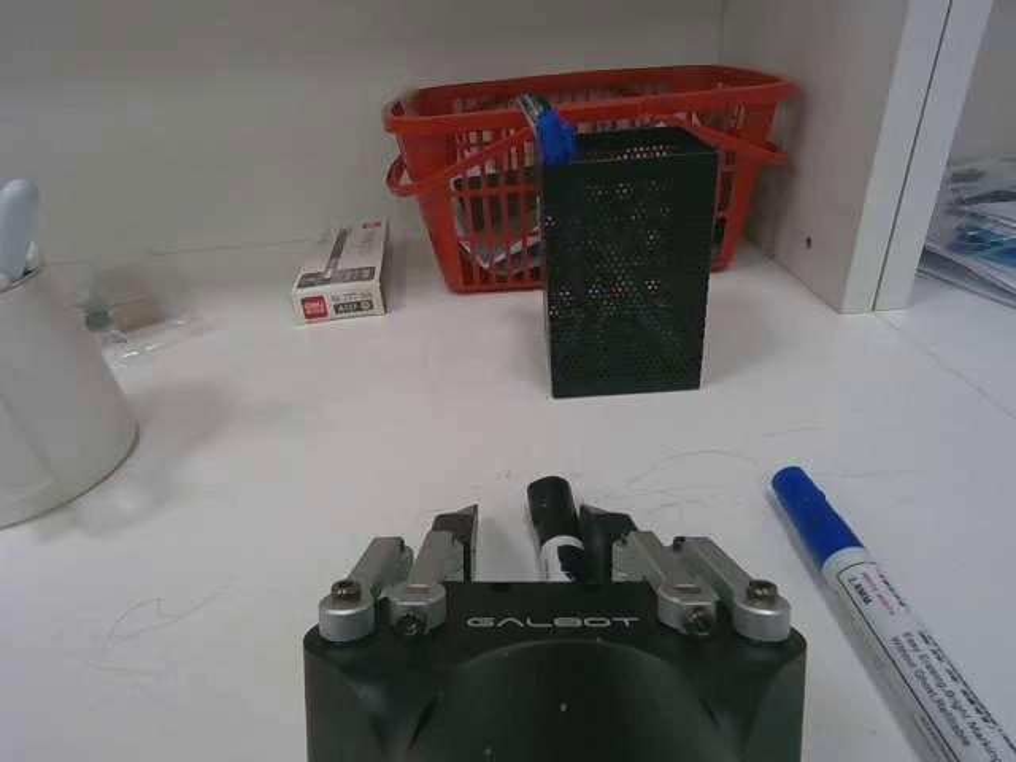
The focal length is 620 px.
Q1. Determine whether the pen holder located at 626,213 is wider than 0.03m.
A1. Yes.

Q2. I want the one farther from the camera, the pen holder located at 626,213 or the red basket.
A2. The red basket.

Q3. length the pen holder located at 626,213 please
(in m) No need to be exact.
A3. 0.13m.

